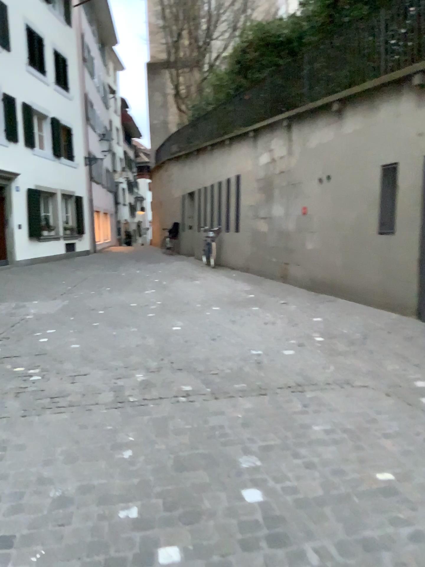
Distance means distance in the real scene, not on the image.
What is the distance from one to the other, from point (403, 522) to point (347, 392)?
5.14ft

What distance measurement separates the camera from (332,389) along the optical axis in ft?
11.9

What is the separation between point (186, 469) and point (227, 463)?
234 mm

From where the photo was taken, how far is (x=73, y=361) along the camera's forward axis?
4805 millimetres

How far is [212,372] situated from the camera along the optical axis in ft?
13.9

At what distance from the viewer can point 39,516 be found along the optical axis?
2.19m

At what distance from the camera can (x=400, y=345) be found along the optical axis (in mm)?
4789

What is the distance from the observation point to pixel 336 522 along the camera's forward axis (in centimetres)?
203

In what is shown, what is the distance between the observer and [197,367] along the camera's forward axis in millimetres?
4383

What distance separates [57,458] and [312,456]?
58.2 inches

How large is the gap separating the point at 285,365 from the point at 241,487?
6.83ft

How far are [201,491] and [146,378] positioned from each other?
1912mm

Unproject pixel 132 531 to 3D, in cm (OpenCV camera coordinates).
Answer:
(-34, 111, 205)

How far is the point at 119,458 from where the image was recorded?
2705 millimetres

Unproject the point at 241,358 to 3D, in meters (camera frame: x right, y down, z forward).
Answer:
(0.29, 0.80, 4.60)

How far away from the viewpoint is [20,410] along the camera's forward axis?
3.58 metres

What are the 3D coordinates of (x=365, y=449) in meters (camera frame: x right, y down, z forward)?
(0.87, 0.97, 2.64)
